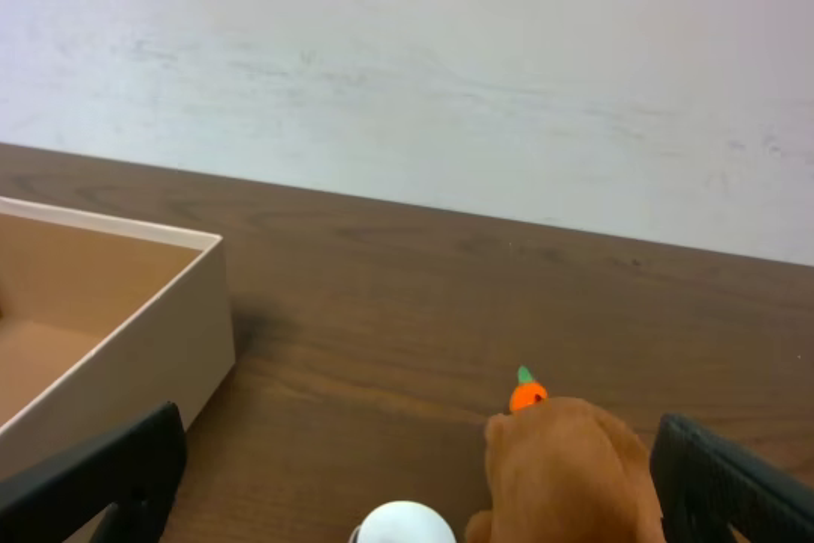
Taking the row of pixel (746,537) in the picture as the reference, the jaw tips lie above it.
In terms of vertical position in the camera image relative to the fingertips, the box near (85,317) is further up.
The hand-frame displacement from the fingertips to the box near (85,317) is 23.3 cm left, 10.1 cm down and 22.3 cm forward.
